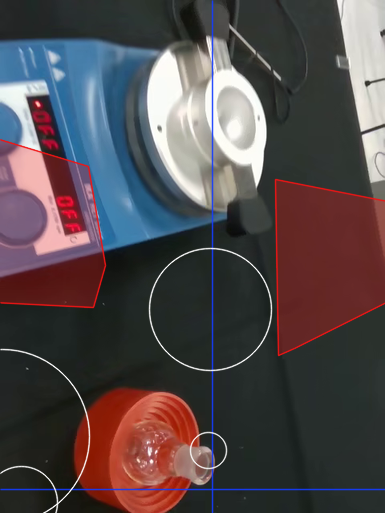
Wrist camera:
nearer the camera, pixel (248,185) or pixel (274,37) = pixel (248,185)
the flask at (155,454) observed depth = 0.382 meters
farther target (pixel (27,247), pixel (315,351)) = pixel (315,351)
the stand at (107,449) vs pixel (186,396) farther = pixel (186,396)
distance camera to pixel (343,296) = 0.736 meters
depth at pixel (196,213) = 0.426 meters
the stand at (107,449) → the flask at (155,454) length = 0.039 meters
